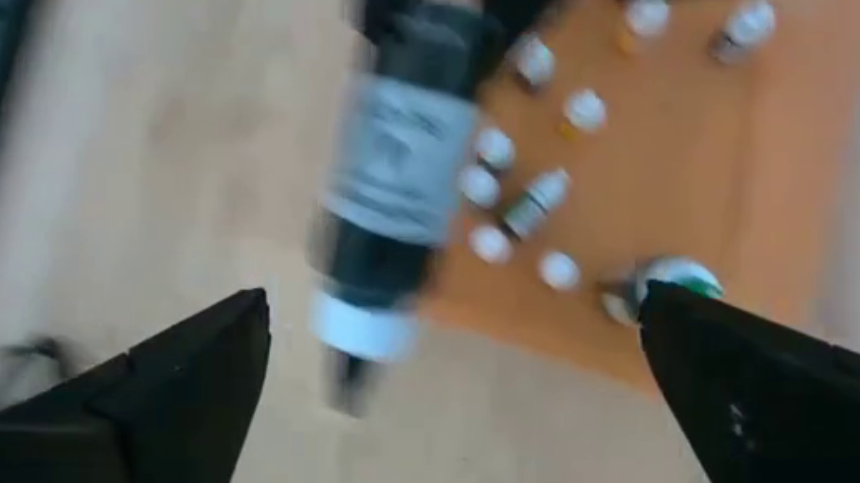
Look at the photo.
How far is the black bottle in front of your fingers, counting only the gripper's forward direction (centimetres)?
3.3 cm.
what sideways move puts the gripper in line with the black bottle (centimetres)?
Left: 1.3 cm.
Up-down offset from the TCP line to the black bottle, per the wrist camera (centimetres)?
Up: 0.9 cm.
